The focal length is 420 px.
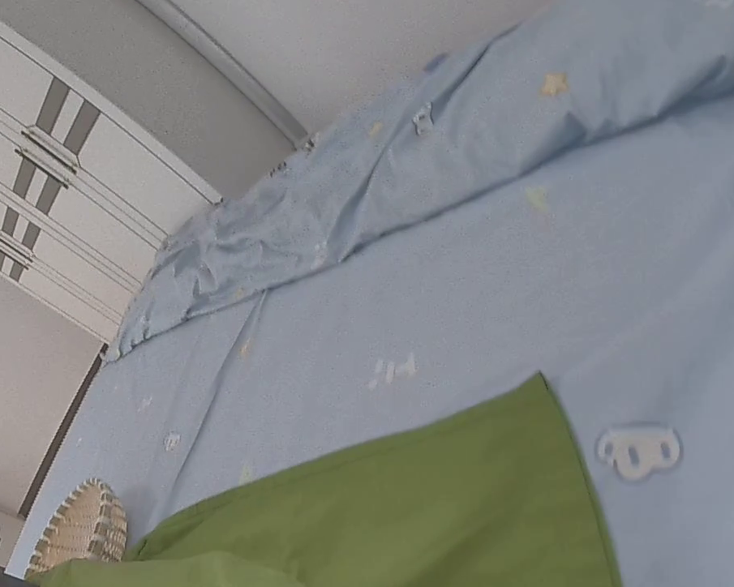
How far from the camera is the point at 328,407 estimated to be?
1.374 feet

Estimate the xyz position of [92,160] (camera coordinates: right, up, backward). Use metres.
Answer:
(-0.887, 0.506, -1.254)

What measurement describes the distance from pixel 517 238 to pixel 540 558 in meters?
0.296

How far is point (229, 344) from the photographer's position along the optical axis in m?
0.662

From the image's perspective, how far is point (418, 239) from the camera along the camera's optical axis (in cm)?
52.9

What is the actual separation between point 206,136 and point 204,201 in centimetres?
22.2

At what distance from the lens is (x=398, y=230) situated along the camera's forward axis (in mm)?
571

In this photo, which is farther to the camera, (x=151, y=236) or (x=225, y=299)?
(x=151, y=236)

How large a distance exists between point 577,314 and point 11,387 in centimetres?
359.6

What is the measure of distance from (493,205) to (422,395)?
0.794 feet

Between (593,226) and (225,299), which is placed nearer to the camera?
(593,226)

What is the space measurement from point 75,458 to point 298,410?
33.13 inches

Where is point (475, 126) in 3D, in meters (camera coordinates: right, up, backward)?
(0.133, 0.203, -0.519)

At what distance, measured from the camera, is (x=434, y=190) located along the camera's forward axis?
1.756 feet

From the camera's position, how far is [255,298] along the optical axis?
72.0cm

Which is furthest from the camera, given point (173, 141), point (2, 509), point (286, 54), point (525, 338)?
point (2, 509)

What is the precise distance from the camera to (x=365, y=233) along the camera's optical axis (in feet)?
1.915

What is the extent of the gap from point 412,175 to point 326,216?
0.476 feet

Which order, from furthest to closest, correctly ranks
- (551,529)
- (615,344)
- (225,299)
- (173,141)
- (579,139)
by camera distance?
1. (173,141)
2. (225,299)
3. (579,139)
4. (615,344)
5. (551,529)

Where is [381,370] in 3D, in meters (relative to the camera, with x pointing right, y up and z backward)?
(0.015, -0.074, -0.412)

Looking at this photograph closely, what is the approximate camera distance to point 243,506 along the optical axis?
36.7 cm

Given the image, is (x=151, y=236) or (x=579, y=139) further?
(x=151, y=236)

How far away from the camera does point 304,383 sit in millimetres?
471
